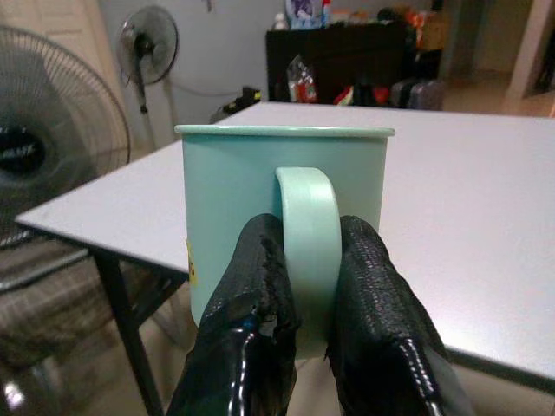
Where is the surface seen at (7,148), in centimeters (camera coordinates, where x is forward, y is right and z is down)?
(71.7, -55.5, -11.4)

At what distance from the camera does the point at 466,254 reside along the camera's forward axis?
0.348m

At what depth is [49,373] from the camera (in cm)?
100.2

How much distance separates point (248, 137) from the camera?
0.104m

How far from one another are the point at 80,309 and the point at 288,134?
858 millimetres

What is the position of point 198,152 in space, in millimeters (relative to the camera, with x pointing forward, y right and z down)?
(112, -25, -17)

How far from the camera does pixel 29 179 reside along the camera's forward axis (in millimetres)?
781

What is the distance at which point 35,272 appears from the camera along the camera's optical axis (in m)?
0.788

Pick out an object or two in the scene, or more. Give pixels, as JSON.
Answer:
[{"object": "mint-green mug", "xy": [284, 217]}]

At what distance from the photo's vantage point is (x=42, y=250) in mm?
853

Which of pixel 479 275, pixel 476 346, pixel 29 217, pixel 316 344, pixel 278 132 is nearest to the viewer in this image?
pixel 316 344

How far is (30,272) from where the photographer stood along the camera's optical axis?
793 mm

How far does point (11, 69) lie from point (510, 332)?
0.899 metres

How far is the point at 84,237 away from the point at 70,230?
1.28 inches

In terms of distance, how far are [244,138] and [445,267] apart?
0.966ft

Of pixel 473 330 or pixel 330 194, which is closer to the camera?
pixel 330 194

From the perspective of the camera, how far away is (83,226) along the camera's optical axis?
434 millimetres

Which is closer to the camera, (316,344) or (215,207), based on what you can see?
(316,344)
